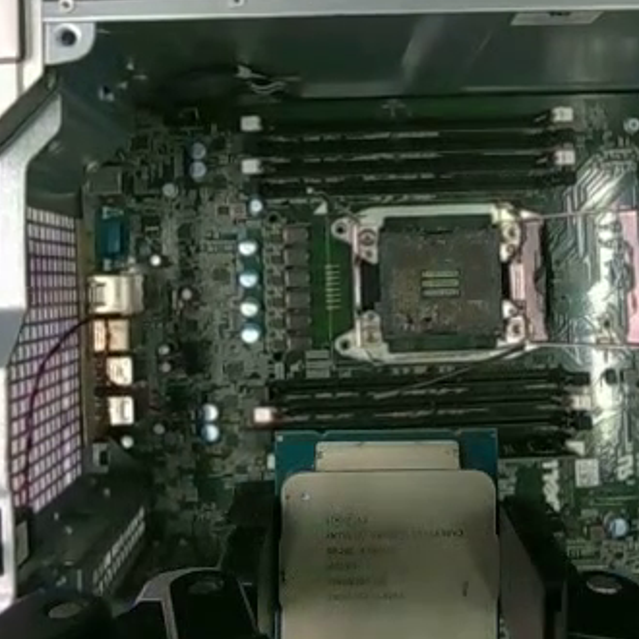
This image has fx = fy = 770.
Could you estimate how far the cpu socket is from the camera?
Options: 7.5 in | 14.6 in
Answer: 14.6 in
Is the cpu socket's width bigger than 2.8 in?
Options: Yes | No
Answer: Yes
